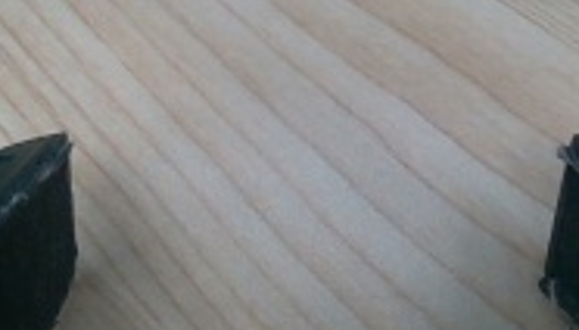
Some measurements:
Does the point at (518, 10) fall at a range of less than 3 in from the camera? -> no
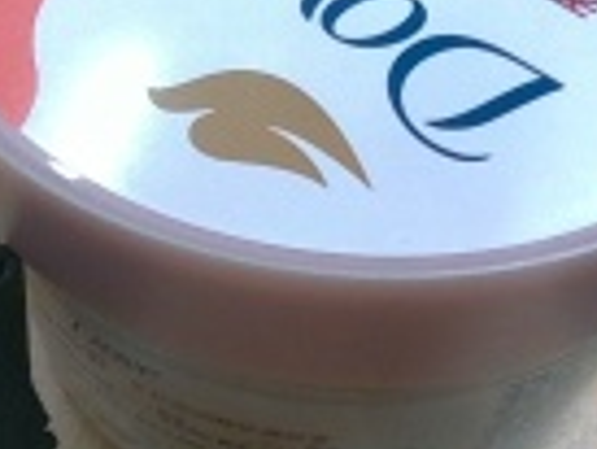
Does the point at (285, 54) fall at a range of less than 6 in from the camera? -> yes
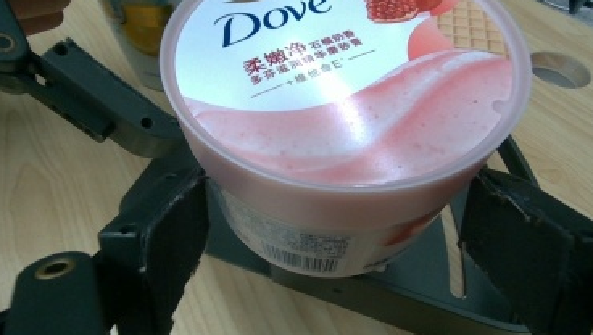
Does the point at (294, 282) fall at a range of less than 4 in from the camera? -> no
